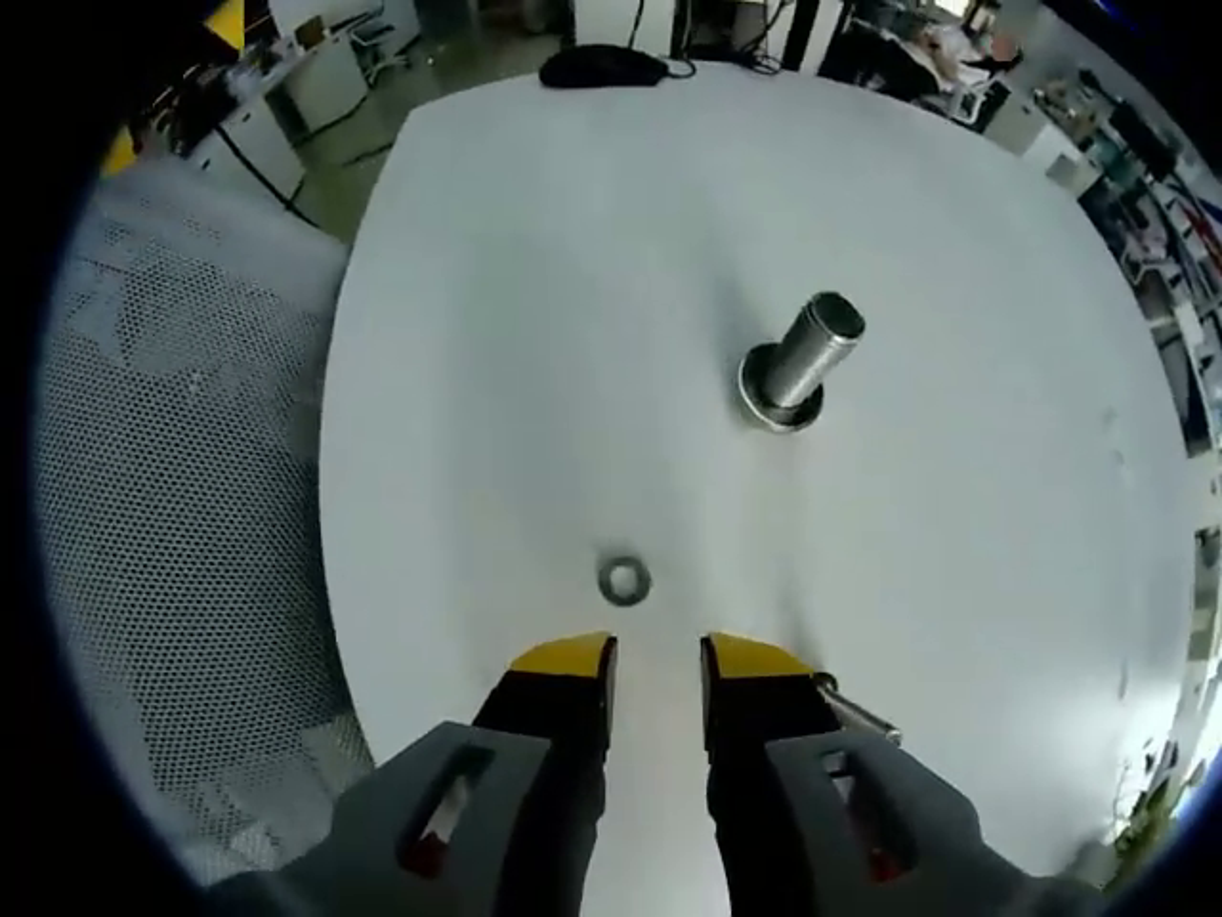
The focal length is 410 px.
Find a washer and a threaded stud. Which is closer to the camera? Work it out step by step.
Washer: at (623, 579), depth ≈ 14.2 cm
Threaded stud: at (802, 358), depth ≈ 11.2 cm
Compare the depths: 11.2 < 14.2
Closer: threaded stud
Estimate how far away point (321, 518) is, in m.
0.142
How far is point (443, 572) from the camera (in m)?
0.140
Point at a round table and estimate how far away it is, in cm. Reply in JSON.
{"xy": [497, 287], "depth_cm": 17.0}
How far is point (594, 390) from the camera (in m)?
0.159
